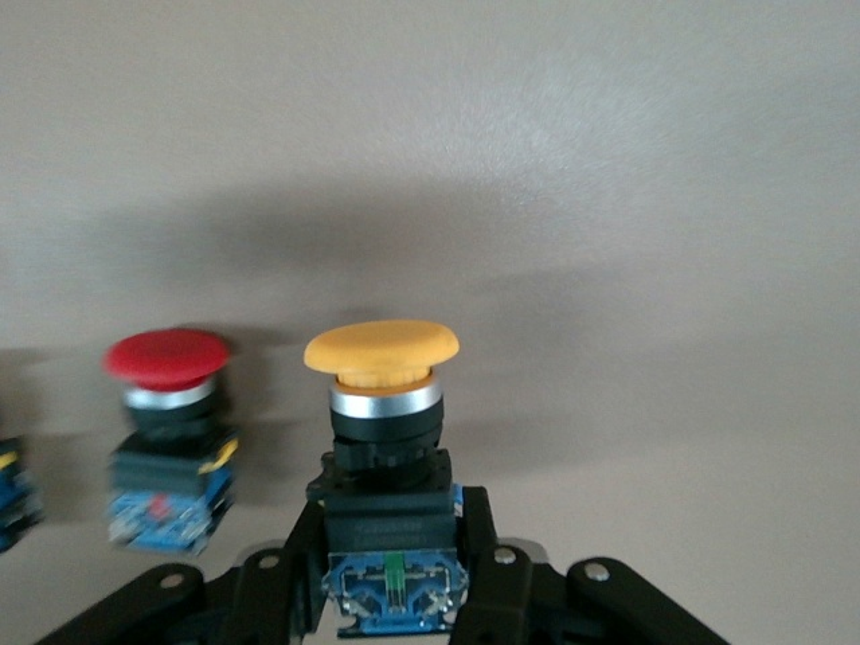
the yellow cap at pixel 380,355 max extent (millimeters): 39
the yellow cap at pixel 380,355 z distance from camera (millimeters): 129
